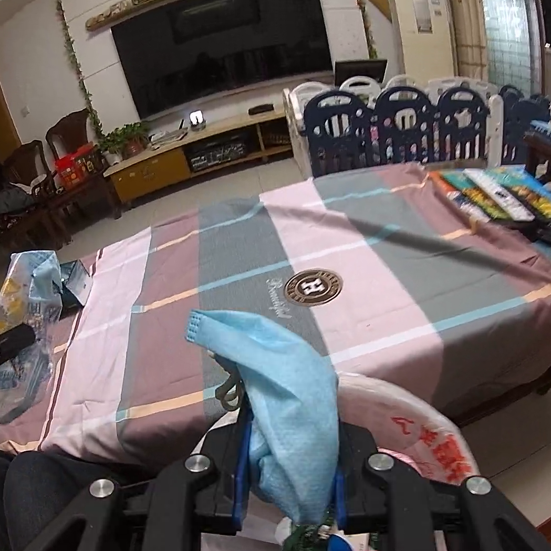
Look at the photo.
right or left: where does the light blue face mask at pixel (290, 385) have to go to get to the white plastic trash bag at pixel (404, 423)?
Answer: Right.
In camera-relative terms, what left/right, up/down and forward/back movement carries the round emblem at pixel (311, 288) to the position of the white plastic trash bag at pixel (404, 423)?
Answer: Right: 0.089 metres, down: 0.152 metres, back: 0.151 metres.
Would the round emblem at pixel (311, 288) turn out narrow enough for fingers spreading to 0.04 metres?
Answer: Nope.
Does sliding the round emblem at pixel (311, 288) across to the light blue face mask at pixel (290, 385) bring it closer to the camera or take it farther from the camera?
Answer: Closer.
